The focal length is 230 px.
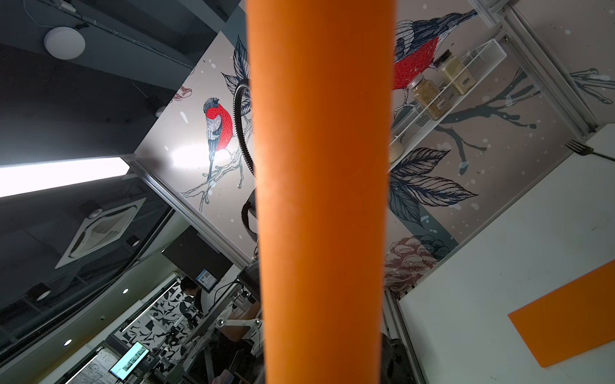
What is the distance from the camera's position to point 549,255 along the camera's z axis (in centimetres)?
46.4

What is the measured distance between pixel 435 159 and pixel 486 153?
149 mm

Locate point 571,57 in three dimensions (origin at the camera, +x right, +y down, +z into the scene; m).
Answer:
(0.667, -0.316, 0.559)

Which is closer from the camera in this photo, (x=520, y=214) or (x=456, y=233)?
(x=520, y=214)

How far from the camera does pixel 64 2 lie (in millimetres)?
1742

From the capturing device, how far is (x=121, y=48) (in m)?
2.182

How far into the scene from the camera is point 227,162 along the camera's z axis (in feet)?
2.622

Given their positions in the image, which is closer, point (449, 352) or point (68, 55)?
point (449, 352)

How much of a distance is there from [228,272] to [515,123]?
3.726 ft

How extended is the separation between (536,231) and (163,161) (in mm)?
1084

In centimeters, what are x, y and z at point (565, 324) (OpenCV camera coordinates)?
(43.3, 20.9, 37.1)

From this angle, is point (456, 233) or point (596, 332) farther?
point (456, 233)

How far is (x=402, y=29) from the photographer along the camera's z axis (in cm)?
65.7

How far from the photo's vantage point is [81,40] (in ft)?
6.003

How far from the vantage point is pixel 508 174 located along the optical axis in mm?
695

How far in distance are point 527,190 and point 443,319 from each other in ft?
1.363

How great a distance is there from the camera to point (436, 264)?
2.568 feet

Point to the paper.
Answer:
(319, 169)
